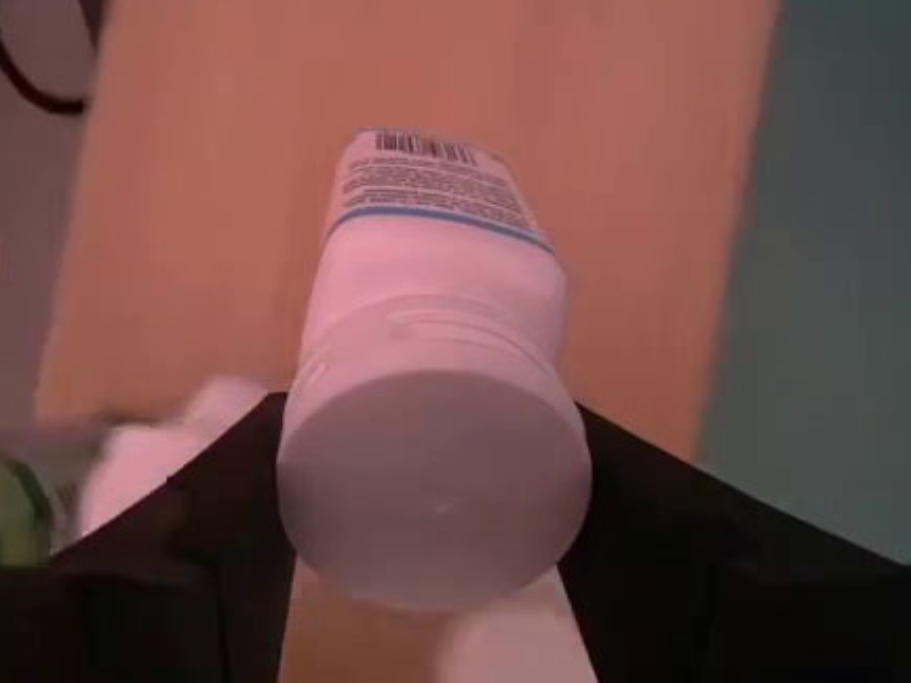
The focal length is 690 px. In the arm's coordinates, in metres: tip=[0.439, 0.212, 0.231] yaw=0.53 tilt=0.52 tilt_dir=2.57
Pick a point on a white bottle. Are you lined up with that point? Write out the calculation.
White bottle: pixel (433, 403)
Spot straight below the gripper: (421, 428)
Offset right in the image ≈ 0.007 m
Offset up in the image ≈ 0.005 m
Image right, in the arm's axes = (cos(yaw), sin(yaw)) = (cos(0.53), sin(0.53)) = (0.863, 0.506)
Image up, in the arm's axes = (-sin(yaw), cos(yaw)) = (-0.506, 0.863)
Move = offset right × image right + offset up × image up = 0.007 × (0.863, 0.506) + 0.005 × (-0.506, 0.863) = (0.004, 0.008) m
New position = tip + move = (0.439, 0.212) + (0.004, 0.008) = (0.443, 0.220) m
Distance to move = √(0.004² + 0.008²) = 0.009 m
Lined up (within 0.02 m)? 0.009 < 0.02, so yes
